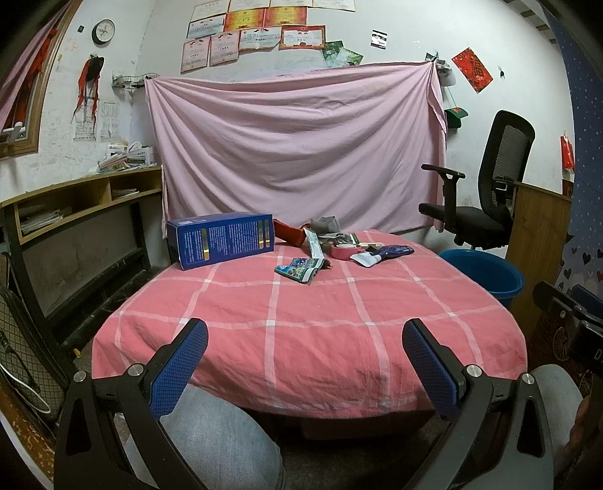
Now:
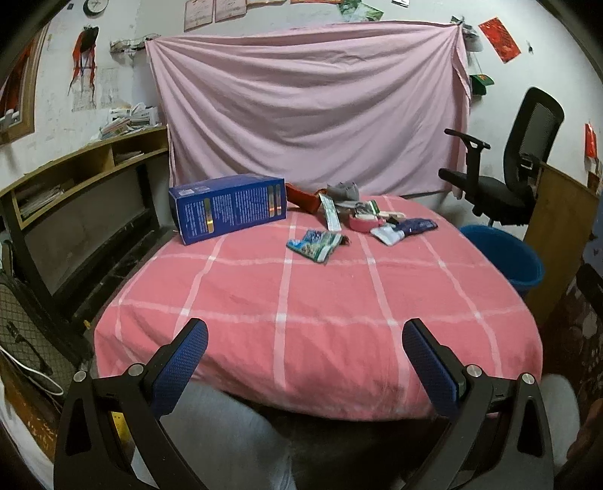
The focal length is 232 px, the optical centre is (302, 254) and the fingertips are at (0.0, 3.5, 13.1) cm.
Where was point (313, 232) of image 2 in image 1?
[298, 259]
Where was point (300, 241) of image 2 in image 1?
[287, 266]
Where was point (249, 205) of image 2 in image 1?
[241, 237]
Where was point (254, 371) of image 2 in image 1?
[247, 369]
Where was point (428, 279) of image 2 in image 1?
[404, 290]
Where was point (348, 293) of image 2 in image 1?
[330, 304]
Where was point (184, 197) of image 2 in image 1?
[184, 226]
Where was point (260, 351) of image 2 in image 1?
[252, 351]
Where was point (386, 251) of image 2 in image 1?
[364, 272]
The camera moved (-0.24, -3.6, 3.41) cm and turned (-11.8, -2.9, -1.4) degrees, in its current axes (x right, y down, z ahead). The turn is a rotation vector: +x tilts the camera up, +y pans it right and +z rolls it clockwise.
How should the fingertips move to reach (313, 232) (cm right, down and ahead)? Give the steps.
Match in image 1: (298, 259)
Lens distortion: small
Without the rotation = (298, 259) rotated by (11.8, 2.9, 1.4) degrees = (310, 211)
Shift in y = 211 - 232 = -21 px
Pixels from centre = 211 - 254 = -43 px
Depth = (focal length * move down - pixels from centre * move ahead) / shift = (232 * (-3.6) - (-43) * 3.41) / (-21) = (-835.2 - (-146.63)) / (-21) = -688.57 / (-21) = 32.8 cm
Right of the camera = (x - centre x) * depth / focal length = (313 - 302) * 32.8 / 232 = 1.6 cm
Down from the camera = (y - centre y) * depth / focal length = (232 - 254) * 32.8 / 232 = -3.1 cm
Offset = (right, down, depth) - fingertips = (1.6, -3.1, 32.8) - (0.0, 3.5, 13.1) = (1.6, -6.6, 19.7) cm
Would the fingertips close on that exact spot? no
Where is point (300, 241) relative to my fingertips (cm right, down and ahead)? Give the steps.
Match in image 1: (287, 266)
Lens distortion: small
Without the rotation = (287, 266) rotated by (11.8, 2.9, 1.4) degrees = (299, 218)
Shift in y = 218 - 241 = -23 px
Pixels from centre = 218 - 254 = -36 px
Depth = (focal length * move down - pixels from centre * move ahead) / shift = (232 * (-3.6) - (-36) * 3.41) / (-23) = (-835.2 - (-122.76)) / (-23) = -712.44 / (-23) = 31.0 cm
Right of the camera = (x - centre x) * depth / focal length = (300 - 302) * 31.0 / 232 = -0.3 cm
Down from the camera = (y - centre y) * depth / focal length = (241 - 254) * 31.0 / 232 = -1.7 cm
Offset = (right, down, depth) - fingertips = (-0.3, -1.7, 31.0) - (0.0, 3.5, 13.1) = (-0.3, -5.2, 17.9) cm
Would the fingertips close on that exact spot? no
